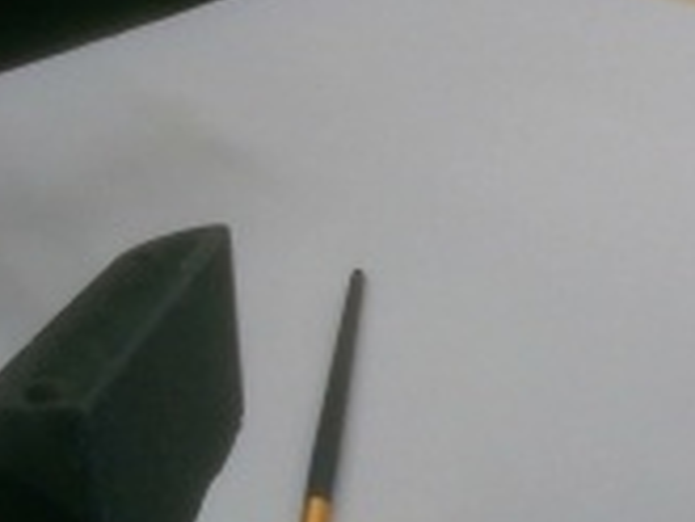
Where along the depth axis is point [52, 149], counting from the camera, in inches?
18.7 inches.
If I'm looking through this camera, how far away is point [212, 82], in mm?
512 millimeters.
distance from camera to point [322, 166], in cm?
41.9 centimeters.
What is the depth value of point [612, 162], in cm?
38.0 centimeters.
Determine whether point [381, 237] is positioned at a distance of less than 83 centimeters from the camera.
Yes.
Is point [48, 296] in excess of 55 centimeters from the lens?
No.
